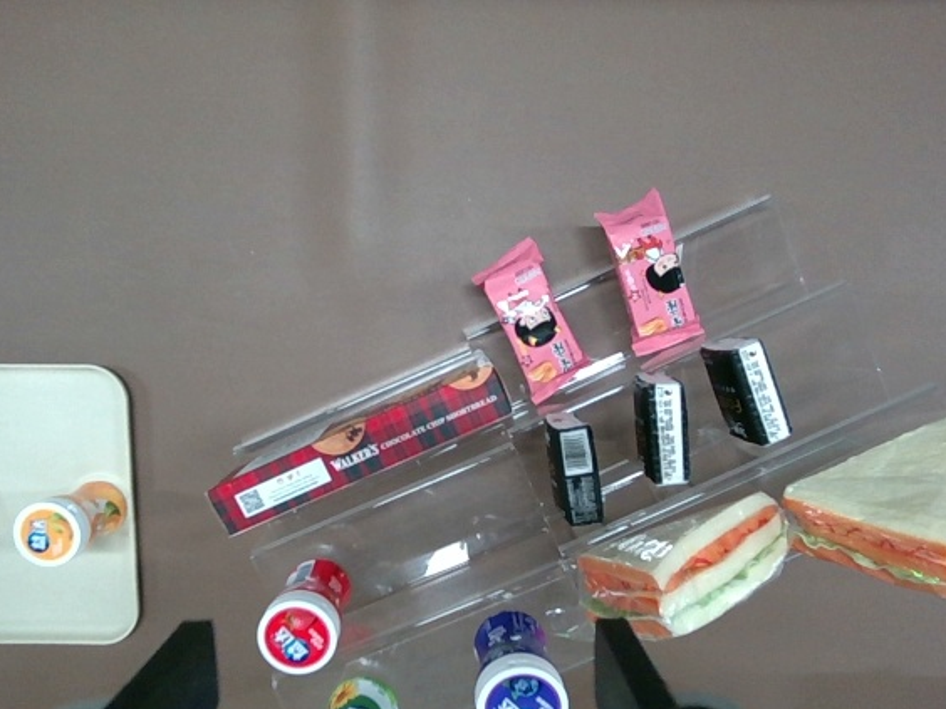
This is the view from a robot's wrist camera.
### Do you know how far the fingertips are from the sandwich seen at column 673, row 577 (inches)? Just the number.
10

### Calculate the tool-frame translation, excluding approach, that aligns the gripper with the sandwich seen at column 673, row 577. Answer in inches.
5 right, then 3 down

